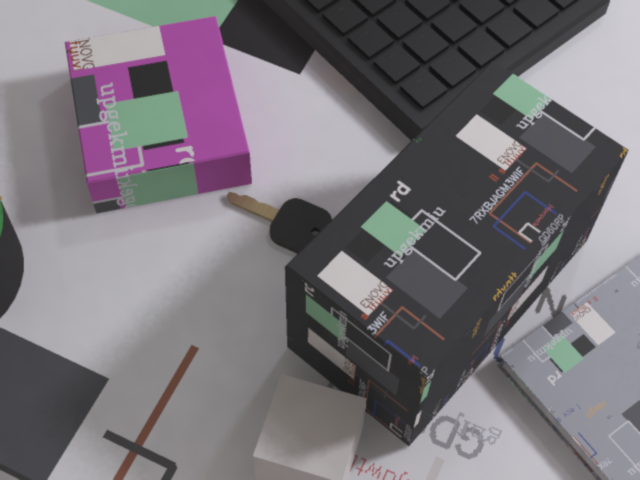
So how far away from us is the box near (157, 114) in this picture? Give it in inches. A rough figure will do. Number only. -> 20
What distance is the key near (286, 219) from the camera at? Give it in inches. A rough figure will do. Number only. -> 20
Give the 3D distance separating the box near (157, 114) and the key near (286, 219). Give it in inches. A rough figure will do. Number only. -> 3
How far away does the point at (630, 137) sit from the point where this was shot? Give it in inches. A rough figure will do. Number only. -> 21
What's the z-distance of the point at (406, 105) from the camera? Give it in inches. A rough figure will do. Number only. -> 20
Is the point at (440, 51) farther from the camera than the point at (157, 440), or is it the other way around? -> point at (440, 51)
